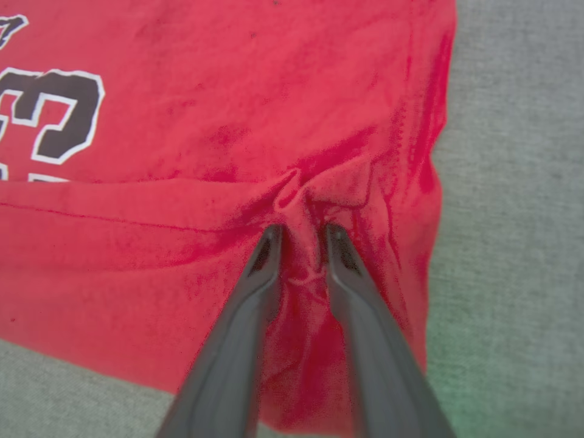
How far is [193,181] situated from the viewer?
0.357 ft

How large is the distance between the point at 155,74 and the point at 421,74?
10.5cm

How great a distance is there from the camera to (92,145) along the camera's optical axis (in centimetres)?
12.3

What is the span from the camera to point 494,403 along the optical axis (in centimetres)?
8.6

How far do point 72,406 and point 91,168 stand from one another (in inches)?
3.60

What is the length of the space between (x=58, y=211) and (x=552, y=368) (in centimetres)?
17.9

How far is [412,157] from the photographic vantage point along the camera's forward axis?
3.91 inches

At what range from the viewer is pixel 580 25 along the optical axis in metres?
0.108

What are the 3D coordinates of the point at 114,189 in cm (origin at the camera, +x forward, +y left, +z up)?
(11.4, 6.7, 1.1)

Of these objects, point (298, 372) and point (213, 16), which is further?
point (213, 16)

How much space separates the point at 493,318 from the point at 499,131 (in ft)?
0.210

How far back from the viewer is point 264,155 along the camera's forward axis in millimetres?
108

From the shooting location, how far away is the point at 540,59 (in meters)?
0.107

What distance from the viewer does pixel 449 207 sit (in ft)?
0.325

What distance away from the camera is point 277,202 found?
0.100 m

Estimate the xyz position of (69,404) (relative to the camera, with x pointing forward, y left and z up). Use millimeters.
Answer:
(111, 84, -70)

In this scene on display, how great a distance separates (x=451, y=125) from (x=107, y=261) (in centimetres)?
13.6

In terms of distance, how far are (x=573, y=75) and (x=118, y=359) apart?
7.73 inches

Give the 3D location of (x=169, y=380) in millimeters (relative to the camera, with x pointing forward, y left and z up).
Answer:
(102, 42, -55)

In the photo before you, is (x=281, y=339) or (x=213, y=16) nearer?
(x=281, y=339)

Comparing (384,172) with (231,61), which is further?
(231,61)
